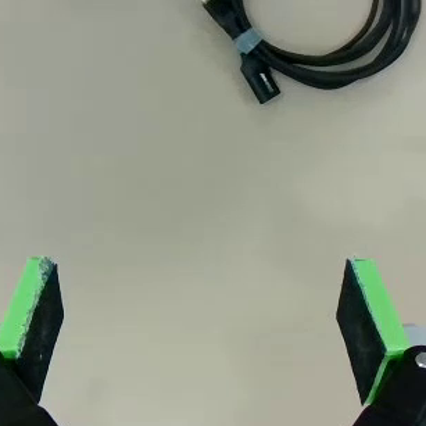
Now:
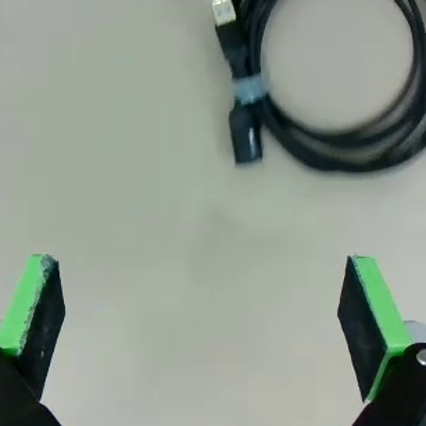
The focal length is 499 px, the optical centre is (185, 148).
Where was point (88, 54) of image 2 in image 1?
[116, 63]
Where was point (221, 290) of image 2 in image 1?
[291, 216]
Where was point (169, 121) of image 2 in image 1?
[197, 90]
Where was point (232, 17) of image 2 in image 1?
out of view
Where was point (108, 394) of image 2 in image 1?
[229, 347]
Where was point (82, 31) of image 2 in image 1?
[106, 47]
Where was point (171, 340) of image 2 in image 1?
[265, 276]
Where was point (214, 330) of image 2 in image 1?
[299, 254]
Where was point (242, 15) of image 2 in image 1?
out of view
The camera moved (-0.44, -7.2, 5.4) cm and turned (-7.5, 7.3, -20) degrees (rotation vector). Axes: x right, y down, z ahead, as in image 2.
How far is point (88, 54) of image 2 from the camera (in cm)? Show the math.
In image 1: (116, 63)
Lens distortion: small
Corrected for the turn = (116, 63) rotated by (7.5, -7.3, 20) degrees = (95, -39)
Disparity in y = -39 - 54 = -93 px
Pixels from centre = -39 - 148 = -187 px
Depth = (focal length · move down - pixels from centre · move ahead) / disparity = (499 · (-7.2) - (-187) · 5.4) / (-93) = (-3592.8 - (-1009.8)) / (-93) = -2583 / (-93) = 27.8 cm
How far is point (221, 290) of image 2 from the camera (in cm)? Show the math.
In image 1: (291, 216)
Lens distortion: small
Corrected for the turn = (291, 216) rotated by (7.5, -7.3, 20) degrees = (209, 171)
Disparity in y = 171 - 290 = -119 px
Pixels from centre = 171 - 148 = 23 px
Depth = (focal length · move down - pixels from centre · move ahead) / disparity = (499 · (-7.2) - 23 · 5.4) / (-119) = (-3592.8 - 124.2) / (-119) = -3717 / (-119) = 31.2 cm
